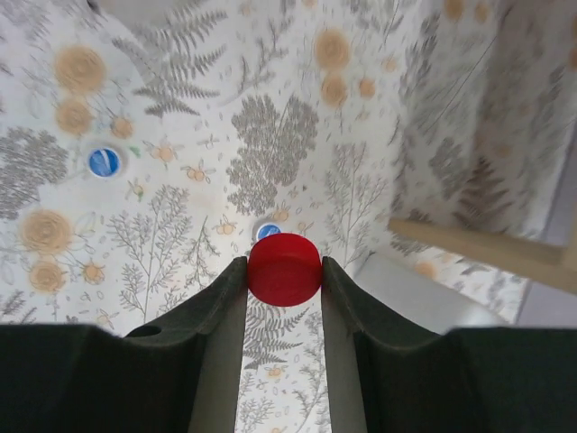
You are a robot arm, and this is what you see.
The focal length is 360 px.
Operator: From this vantage point, how far off is point (498, 296), in centimetres?
Robot: It's about 48.9 cm away.
Operator: From this vantage point, how far off is point (77, 198), in centimetres?
Robot: It's about 32.1 cm away.
Operator: From this vantage point, how far off is point (338, 66), in centimetres?
Robot: It's about 37.0 cm away.
Operator: From this vantage point, how far off is point (360, 53), in centimetres?
Robot: It's about 37.5 cm away.
Operator: From this vantage point, how far off is point (278, 228), in centimetres?
Robot: It's about 36.5 cm away.
Operator: From this vantage point, how far off is point (552, 198), in centimetres?
Robot: It's about 48.9 cm away.
Operator: So how far away from us is point (239, 80) in this picture, in centimetres?
Robot: 34.4 cm from the camera.
Operator: Distance, point (338, 66) to point (360, 53), in centimetres?
Robot: I get 2.9 cm.
